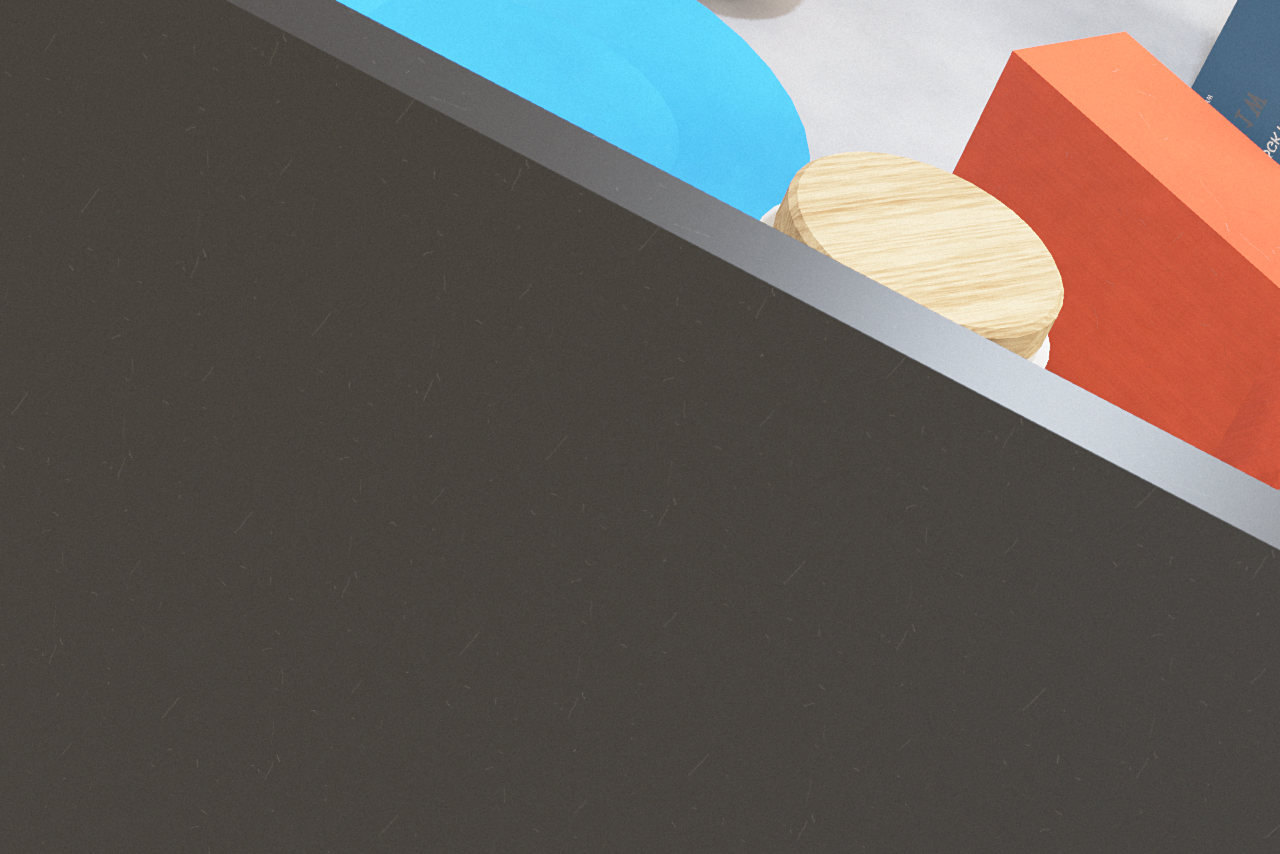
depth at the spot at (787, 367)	0.80 m.
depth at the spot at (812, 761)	0.85 m.
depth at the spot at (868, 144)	1.44 m.
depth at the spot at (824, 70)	1.47 m.
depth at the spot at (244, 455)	0.86 m.
